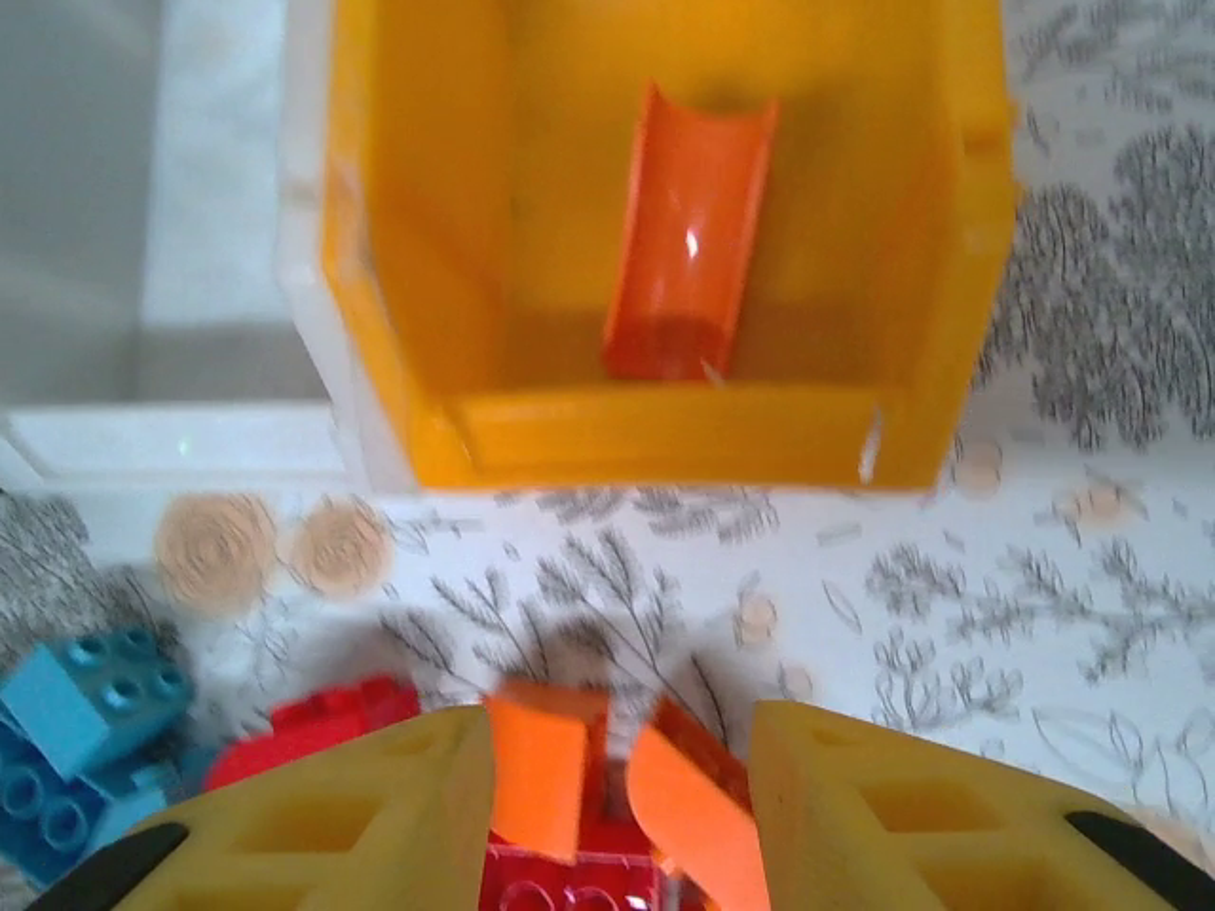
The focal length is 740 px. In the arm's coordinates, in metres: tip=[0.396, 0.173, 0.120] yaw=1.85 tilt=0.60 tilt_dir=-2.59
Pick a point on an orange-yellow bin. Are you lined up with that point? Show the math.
Orange-yellow bin: pixel (483, 114)
Going straight down, the gripper lands at: (690, 642)
Error right in the picture ≈ -0.046 m
Error up in the picture ≈ 0.136 m
Picture right, in the arm's axes = (cos(yaw), sin(yaw)) = (cos(1.85), sin(1.85)) = (-0.276, 0.961)
Picture up, in the arm's axes = (-sin(yaw), cos(yaw)) = (-0.961, -0.276)
Move = error right · picture right + error up · picture up = -0.046 · (-0.276, 0.961) + 0.136 · (-0.961, -0.276) = (-0.118, -0.082) m
New position = tip + move = (0.396, 0.173) + (-0.118, -0.082) = (0.278, 0.091) m
Length of the move = √((-0.118)² + (-0.082)²) = 0.144 m
Lined up (within 0.02 m)? 0.144 ≥ 0.02, so no
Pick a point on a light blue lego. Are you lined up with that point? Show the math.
Light blue lego: pixel (90, 697)
Going straight down, the gripper lands at: (690, 642)
Error right in the picture ≈ -0.154 m
Error up in the picture ≈ -0.012 m
Picture right, in the arm's axes = (cos(yaw), sin(yaw)) = (cos(1.85), sin(1.85)) = (-0.276, 0.961)
Picture up, in the arm's axes = (-sin(yaw), cos(yaw)) = (-0.961, -0.276)
Move = error right · picture right + error up · picture up = -0.154 · (-0.276, 0.961) + (-0.012) · (-0.961, -0.276) = (0.054, -0.145) m
New position = tip + move = (0.396, 0.173) + (0.054, -0.145) = (0.450, 0.028) m
Length of the move = √(0.054² + (-0.145)²) = 0.155 m
Lined up (within 0.02 m)? 0.155 ≥ 0.02, so no
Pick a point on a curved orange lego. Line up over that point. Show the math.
Curved orange lego: pixel (551, 729)
Going straight down, the gripper lands at: (690, 642)
Error right in the picture ≈ -0.031 m
Error up in the picture ≈ -0.016 m
Picture right, in the arm's axes = (cos(yaw), sin(yaw)) = (cos(1.85), sin(1.85)) = (-0.276, 0.961)
Picture up, in the arm's axes = (-sin(yaw), cos(yaw)) = (-0.961, -0.276)
Move = error right · picture right + error up · picture up = -0.031 · (-0.276, 0.961) + (-0.016) · (-0.961, -0.276) = (0.024, -0.025) m
New position = tip + move = (0.396, 0.173) + (0.024, -0.025) = (0.420, 0.148) m
Length of the move = √(0.024² + (-0.025)²) = 0.035 m
Lined up already (within 0.02 m)? 0.035 ≥ 0.02, so no
